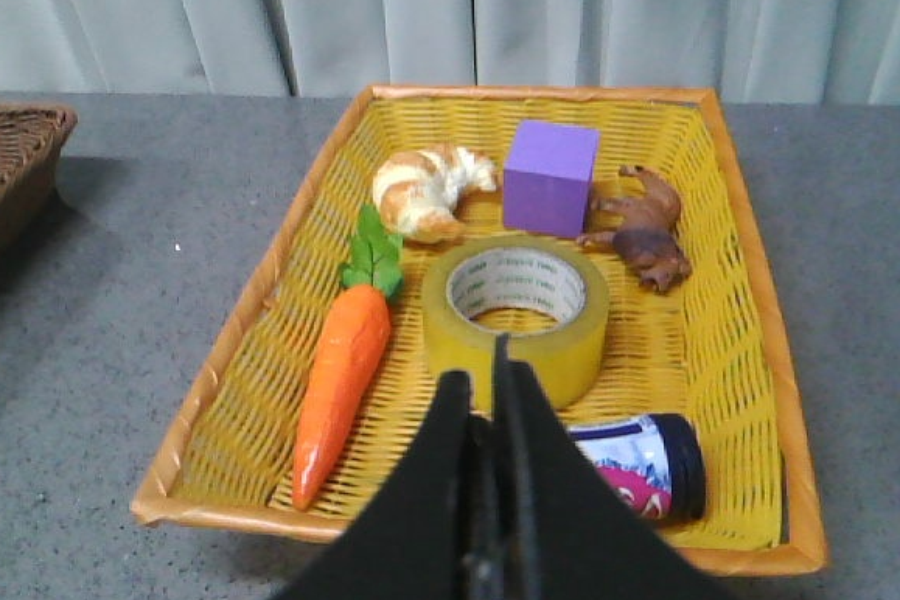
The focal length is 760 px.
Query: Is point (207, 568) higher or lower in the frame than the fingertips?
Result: lower
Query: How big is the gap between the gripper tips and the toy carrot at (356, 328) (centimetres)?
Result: 34.2 cm
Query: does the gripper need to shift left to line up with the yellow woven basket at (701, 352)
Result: no
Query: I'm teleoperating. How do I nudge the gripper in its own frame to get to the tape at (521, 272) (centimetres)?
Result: 2.5 cm to the right, then 13.3 cm down, then 34.6 cm forward
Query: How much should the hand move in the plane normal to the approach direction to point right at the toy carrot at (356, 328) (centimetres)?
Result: 7.4 cm to the left, then 14.8 cm down
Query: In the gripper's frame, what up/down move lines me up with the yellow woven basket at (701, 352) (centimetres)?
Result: 16.1 cm down
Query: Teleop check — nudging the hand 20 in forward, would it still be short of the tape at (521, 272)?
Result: no
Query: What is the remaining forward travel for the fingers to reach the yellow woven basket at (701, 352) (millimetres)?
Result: 296 mm
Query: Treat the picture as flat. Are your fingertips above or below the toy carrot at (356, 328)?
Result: below
